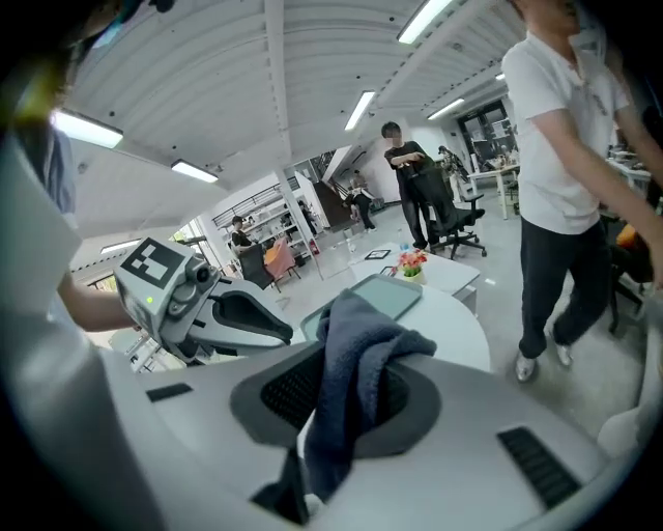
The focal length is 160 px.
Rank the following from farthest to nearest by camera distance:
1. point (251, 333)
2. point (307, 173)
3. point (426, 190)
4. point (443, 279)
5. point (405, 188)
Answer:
point (307, 173), point (405, 188), point (426, 190), point (443, 279), point (251, 333)

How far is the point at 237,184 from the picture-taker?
11.368 feet

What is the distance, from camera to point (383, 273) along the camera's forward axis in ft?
3.360

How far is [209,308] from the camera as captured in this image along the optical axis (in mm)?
136

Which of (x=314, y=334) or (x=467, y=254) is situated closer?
(x=314, y=334)

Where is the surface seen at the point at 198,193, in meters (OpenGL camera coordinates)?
(-3.187, 1.627, -2.724)

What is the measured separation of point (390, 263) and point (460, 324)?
34.36 inches

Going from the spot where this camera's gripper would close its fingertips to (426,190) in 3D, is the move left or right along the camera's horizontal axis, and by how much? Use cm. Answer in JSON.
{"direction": "right", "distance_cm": 87.2}

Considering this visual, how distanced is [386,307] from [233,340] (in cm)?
37.5

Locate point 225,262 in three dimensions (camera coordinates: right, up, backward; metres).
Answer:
(-3.756, 0.035, -4.629)

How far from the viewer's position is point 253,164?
2.995 meters

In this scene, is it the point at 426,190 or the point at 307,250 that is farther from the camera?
the point at 307,250

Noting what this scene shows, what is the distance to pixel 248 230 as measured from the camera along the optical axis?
11.202 ft

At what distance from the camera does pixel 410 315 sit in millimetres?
346

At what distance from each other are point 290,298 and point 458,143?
20.656 feet

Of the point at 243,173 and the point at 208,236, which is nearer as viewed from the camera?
the point at 243,173

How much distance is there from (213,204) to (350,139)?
14.009ft

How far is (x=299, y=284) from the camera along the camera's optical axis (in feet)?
8.863

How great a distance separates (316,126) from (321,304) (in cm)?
342.7

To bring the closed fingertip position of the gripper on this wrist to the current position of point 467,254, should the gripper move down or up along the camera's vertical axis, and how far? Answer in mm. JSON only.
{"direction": "up", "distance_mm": 157}

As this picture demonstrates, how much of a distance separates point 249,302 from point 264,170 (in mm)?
4506

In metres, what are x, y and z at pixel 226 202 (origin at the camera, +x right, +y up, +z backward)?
(-3.541, 1.967, -4.227)

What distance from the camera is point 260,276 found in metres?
1.951

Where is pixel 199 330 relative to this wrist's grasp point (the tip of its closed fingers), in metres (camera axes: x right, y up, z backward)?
(-0.124, -0.011, -0.008)

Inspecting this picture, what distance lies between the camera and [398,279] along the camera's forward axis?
0.485 meters

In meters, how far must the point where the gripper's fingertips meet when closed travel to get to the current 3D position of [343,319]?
0.021

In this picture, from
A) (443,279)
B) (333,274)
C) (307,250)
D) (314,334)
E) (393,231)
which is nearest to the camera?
(314,334)
